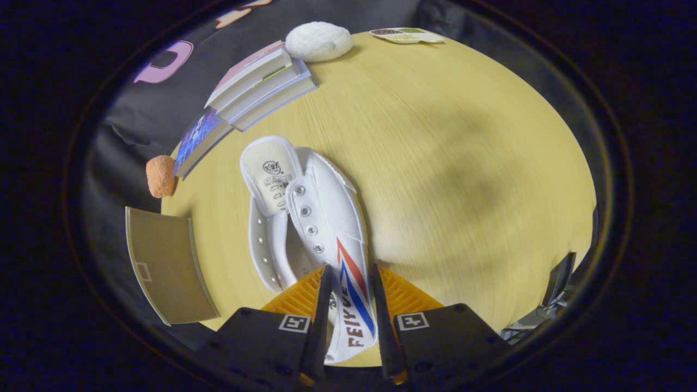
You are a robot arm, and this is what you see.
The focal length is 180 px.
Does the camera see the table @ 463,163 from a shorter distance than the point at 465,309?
No.
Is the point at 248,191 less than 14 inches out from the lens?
Yes.
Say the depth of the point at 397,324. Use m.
0.061
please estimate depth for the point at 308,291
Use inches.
4.1
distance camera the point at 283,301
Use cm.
8.8
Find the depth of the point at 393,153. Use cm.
19.1
